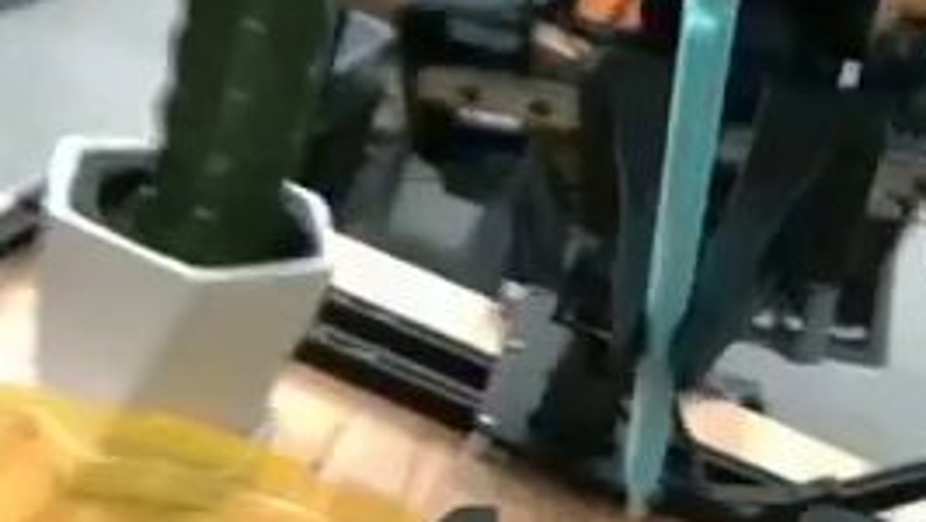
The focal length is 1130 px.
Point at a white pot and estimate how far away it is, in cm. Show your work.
Position in the image: (165, 335)
Endpoints: (35, 258), (315, 312)
Size in the image = √((315 - 35)² + (312 - 258)²) = 285 px
Real size ≈ 12.6 cm
Distance from the camera = focal length × real size / size in the image = 1130 × 12.6 / 285 = 50.0 cm
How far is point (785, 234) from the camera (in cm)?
28.2
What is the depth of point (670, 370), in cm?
26.0
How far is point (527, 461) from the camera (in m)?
0.71
